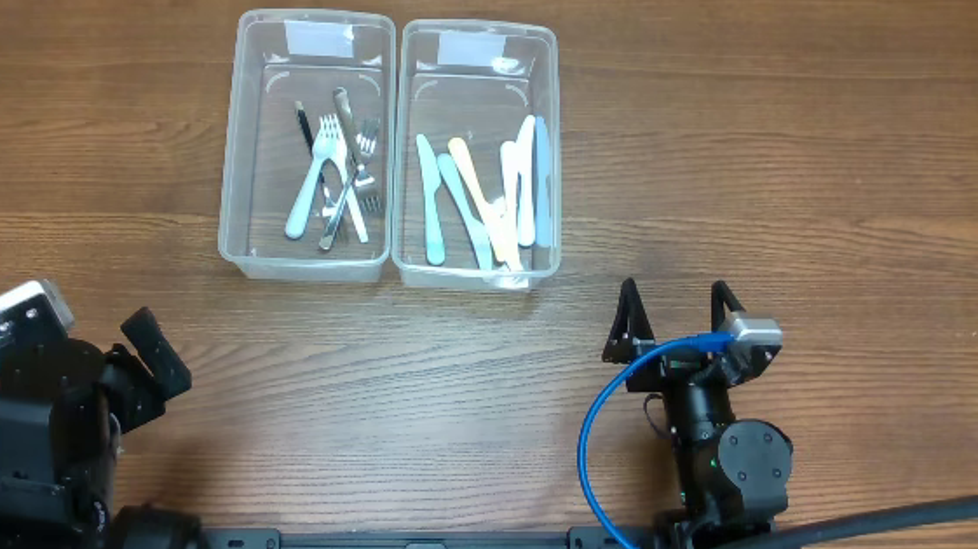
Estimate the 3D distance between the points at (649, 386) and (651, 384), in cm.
0.7
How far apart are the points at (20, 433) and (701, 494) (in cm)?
52.3
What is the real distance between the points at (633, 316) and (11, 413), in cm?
50.3
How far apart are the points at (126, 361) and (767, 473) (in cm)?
47.8
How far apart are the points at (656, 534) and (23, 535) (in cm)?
52.8
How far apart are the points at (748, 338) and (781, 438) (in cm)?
13.7
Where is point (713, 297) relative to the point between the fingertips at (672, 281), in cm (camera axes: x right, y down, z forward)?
4.5, 1.6, 1.3
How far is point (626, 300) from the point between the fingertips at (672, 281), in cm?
5.3
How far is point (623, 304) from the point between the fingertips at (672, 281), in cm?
5.7
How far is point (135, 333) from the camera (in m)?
0.580
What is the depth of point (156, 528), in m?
0.685
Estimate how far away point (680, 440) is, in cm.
69.5
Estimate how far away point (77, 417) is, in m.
0.449
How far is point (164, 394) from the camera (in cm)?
59.7
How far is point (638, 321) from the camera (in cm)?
71.0
